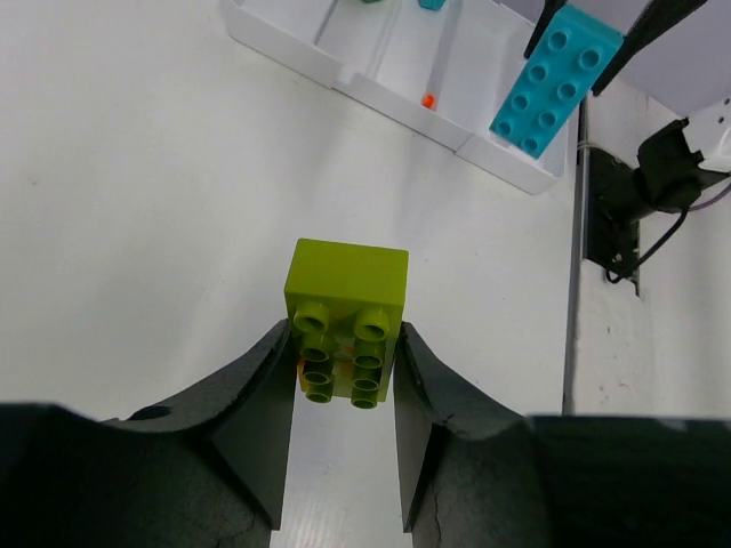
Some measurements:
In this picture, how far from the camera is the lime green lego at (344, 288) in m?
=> ~0.116 m
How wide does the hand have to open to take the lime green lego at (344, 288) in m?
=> ~0.030 m
